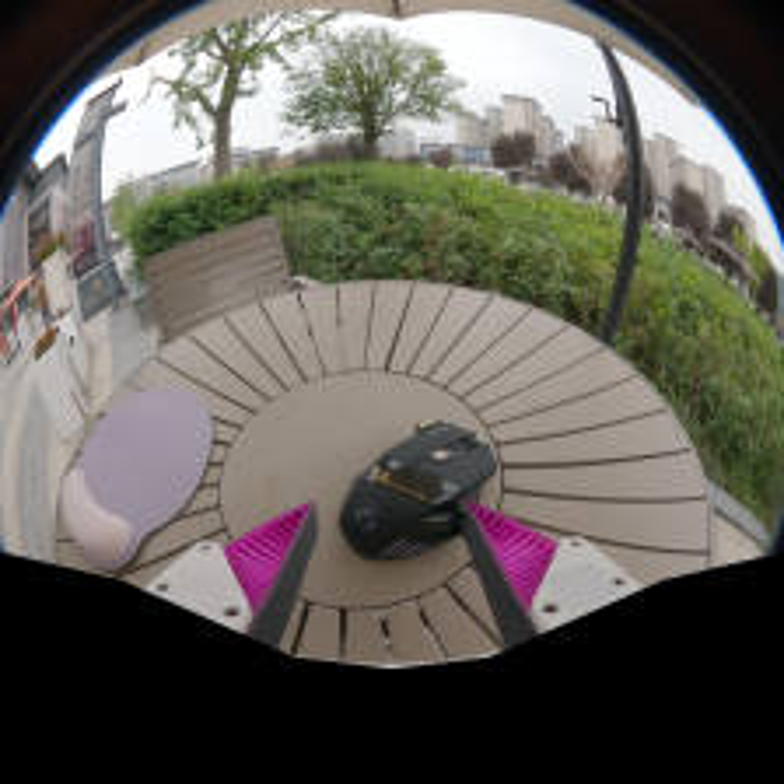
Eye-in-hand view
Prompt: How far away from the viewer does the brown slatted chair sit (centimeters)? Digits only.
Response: 80.4

